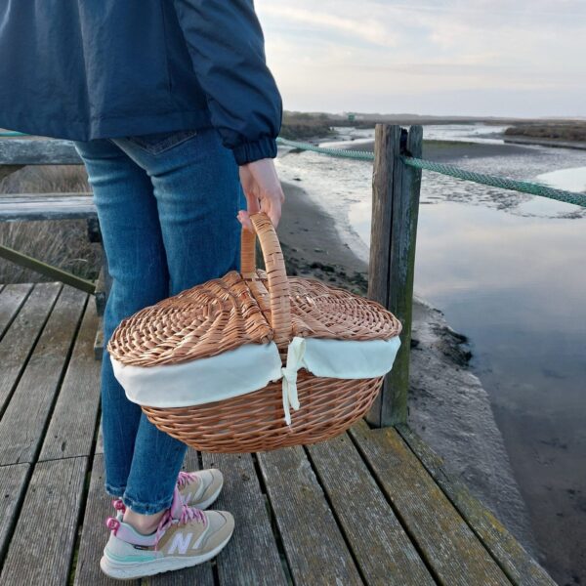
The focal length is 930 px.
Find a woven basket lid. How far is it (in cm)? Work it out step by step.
Location: (248, 313)
Endpoints: (113, 333), (386, 310)
Apparent size = √((386 − 113)² + (333 − 310)²) = 274 px
True size ≈ 44.3 cm
Depth = focal length × true size ÷ apparent size = 930 × 44.3 ÷ 274 = 150.4 cm
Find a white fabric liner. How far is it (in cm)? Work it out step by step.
Location: (255, 371)
Endpoints: (124, 389), (397, 350)
Apparent size = √((397 − 124)² + (389 − 350)²) = 276 px
True size ≈ 42.1 cm
Depth = focal length × true size ÷ apparent size = 930 × 42.1 ÷ 276 = 141.9 cm
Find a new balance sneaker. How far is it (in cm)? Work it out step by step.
Location: (166, 542)
Endpoints: (100, 561), (233, 523)
Apparent size = √((233 − 100)² + (561 − 523)²) = 138 px
True size ≈ 26.6 cm
Depth = focal length × true size ÷ apparent size = 930 × 26.6 ÷ 138 = 179.3 cm
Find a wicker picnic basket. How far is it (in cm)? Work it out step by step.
Location: (251, 330)
Endpoints: (116, 368), (397, 342)
Apparent size = √((397 − 116)² + (368 − 342)²) = 282 px
True size ≈ 44.6 cm
Depth = focal length × true size ÷ apparent size = 930 × 44.6 ÷ 282 = 147.1 cm
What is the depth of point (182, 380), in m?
1.415
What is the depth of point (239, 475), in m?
2.117
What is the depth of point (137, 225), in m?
1.662
